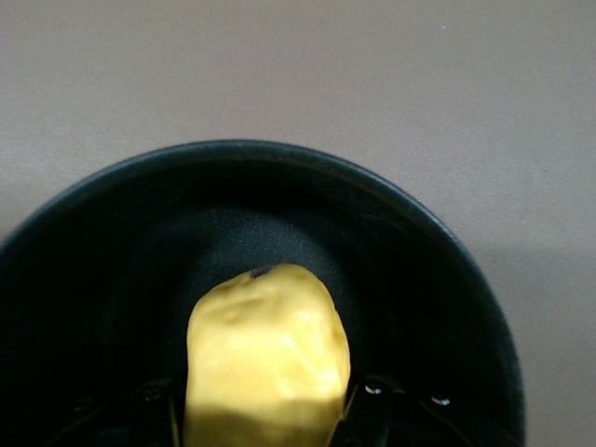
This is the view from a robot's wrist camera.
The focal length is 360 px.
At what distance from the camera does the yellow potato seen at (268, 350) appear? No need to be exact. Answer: 10 cm
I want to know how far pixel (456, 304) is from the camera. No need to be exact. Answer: 12 cm
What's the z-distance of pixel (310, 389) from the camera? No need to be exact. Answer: 10 cm
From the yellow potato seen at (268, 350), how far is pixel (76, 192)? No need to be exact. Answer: 7 cm
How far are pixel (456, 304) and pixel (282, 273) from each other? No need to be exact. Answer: 6 cm
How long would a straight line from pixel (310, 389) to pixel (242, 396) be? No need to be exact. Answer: 2 cm
